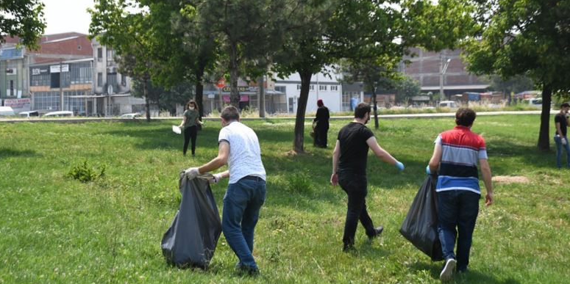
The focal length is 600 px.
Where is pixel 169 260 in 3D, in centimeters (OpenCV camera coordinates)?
(-123, 127, 638)

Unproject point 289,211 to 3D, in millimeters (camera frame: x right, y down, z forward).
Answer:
(74, 1187, 10200)

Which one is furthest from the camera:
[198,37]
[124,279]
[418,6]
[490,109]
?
[490,109]

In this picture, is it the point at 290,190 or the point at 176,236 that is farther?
the point at 290,190

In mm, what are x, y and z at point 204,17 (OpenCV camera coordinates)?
(-2082, -3227, 15493)

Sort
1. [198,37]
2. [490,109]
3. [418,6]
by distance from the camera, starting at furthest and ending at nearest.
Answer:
[490,109] > [418,6] > [198,37]

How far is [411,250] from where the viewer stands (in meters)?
7.74

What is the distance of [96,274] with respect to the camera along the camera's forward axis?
575 cm

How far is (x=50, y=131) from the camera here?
26.4 meters

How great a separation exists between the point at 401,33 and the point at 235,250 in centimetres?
1357

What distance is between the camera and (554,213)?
11.5 metres

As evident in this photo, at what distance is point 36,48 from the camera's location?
2149cm

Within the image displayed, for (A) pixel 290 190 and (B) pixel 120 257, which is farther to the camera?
(A) pixel 290 190

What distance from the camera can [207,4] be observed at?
50.3ft

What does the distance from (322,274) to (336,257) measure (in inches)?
26.2

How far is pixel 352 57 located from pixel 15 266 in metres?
15.0

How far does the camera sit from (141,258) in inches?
257

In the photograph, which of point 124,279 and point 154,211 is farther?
point 154,211

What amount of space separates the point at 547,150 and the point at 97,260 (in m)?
20.5

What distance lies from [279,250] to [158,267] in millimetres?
1828

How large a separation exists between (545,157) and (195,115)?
12412 mm

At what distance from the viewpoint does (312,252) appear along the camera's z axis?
7493 mm

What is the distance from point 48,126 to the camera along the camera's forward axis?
1175 inches
